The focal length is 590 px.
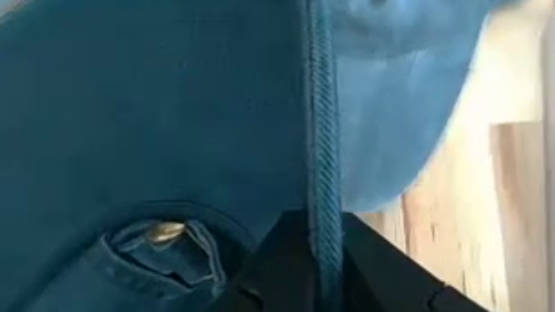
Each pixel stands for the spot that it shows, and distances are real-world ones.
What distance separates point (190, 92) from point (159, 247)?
0.141 feet

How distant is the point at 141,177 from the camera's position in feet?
0.515

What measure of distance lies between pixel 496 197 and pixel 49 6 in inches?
8.76

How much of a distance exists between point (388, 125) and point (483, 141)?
0.055 meters

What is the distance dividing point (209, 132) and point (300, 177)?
0.028m

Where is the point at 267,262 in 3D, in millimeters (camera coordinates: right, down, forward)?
(-1, 15, 82)

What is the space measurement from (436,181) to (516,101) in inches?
2.27

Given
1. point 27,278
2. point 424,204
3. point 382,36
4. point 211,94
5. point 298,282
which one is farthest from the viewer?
point 424,204

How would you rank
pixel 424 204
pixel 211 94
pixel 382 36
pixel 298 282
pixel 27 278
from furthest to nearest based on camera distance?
pixel 424 204
pixel 382 36
pixel 27 278
pixel 211 94
pixel 298 282

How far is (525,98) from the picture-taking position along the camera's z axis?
295 mm

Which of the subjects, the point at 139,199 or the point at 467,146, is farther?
the point at 467,146

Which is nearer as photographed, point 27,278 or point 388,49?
point 27,278

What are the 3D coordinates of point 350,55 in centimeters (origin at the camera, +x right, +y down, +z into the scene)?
(3.3, -4.5, 26.0)

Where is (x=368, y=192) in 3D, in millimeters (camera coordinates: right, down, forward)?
(42, 16, 270)

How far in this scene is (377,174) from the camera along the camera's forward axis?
27.1 centimetres

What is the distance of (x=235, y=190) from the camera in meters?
0.146

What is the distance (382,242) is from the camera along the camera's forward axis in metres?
0.091

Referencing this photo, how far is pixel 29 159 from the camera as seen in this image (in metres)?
0.164

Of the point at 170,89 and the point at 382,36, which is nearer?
the point at 170,89

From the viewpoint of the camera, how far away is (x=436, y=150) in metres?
0.292

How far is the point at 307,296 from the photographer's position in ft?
0.237

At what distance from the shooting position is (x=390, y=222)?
287 mm

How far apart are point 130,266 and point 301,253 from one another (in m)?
0.085
